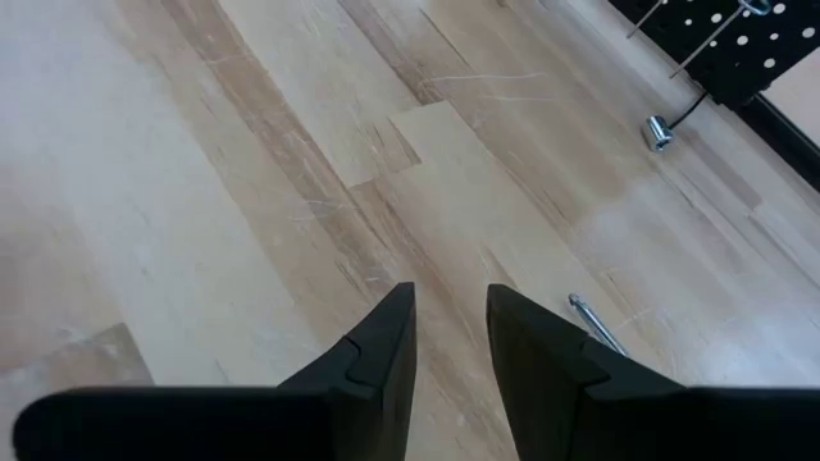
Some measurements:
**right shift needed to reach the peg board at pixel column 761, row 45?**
yes

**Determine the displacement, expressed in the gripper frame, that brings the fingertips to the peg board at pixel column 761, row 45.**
right: 24.3 cm, then up: 7.7 cm, then forward: 23.6 cm

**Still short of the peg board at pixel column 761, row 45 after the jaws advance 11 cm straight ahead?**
yes

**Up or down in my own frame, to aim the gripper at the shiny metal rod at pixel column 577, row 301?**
down

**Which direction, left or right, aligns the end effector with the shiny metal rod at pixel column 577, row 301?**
right

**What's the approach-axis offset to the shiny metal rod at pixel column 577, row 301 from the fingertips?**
7.4 cm

